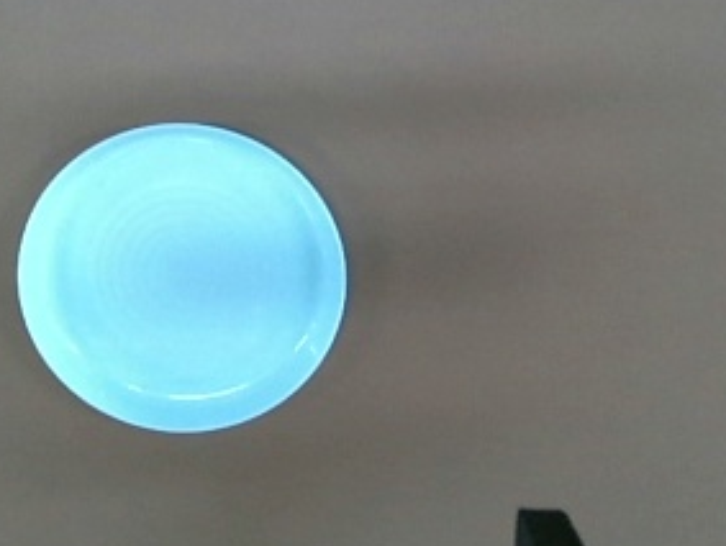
What is the Euclidean distance between the spot at (x=591, y=52) and the plate at (x=183, y=280)? -> 26.8 cm
From this vantage point, how far off is the plate at (x=183, y=280)? -> 58.0 cm
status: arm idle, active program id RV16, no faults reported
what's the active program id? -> it's RV16
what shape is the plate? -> the plate is round.
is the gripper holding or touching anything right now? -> no, it doesn't seem to be holding or touching anything.
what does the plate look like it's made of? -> it looks like glazed ceramic, though it could be glossy plastic.
Depth to the spot at (x=26, y=252), please. -> 55.7 cm
